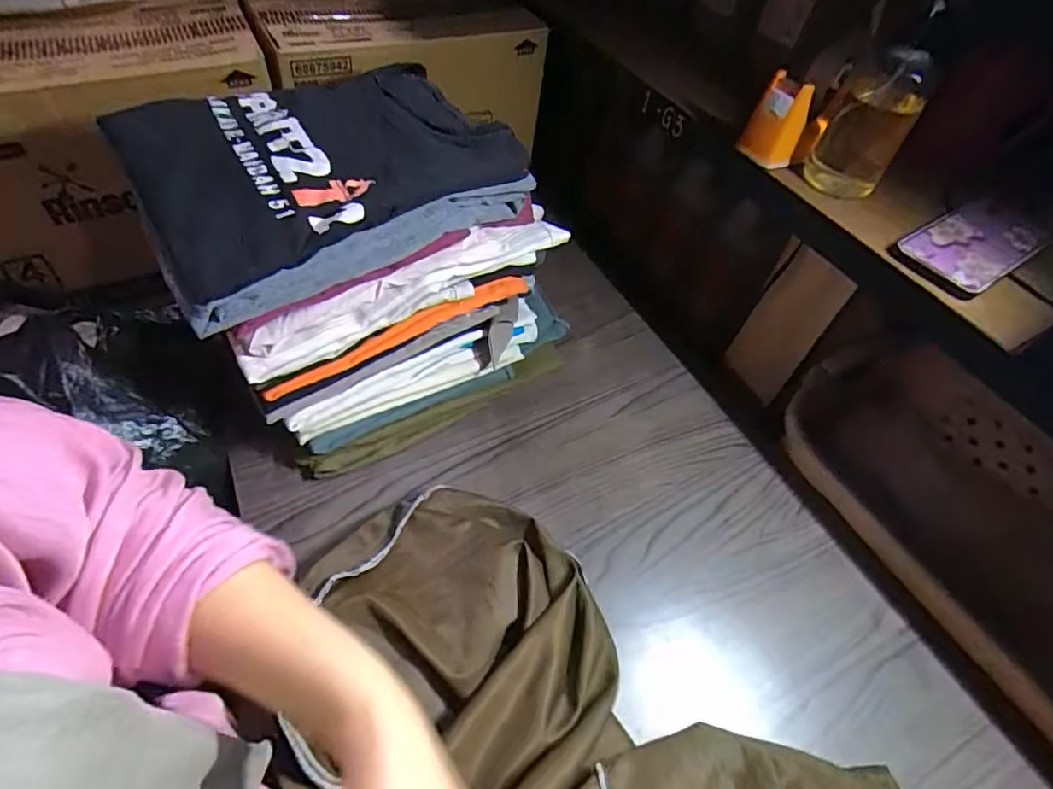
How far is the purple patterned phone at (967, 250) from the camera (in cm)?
54.2
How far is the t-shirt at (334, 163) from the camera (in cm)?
53.2
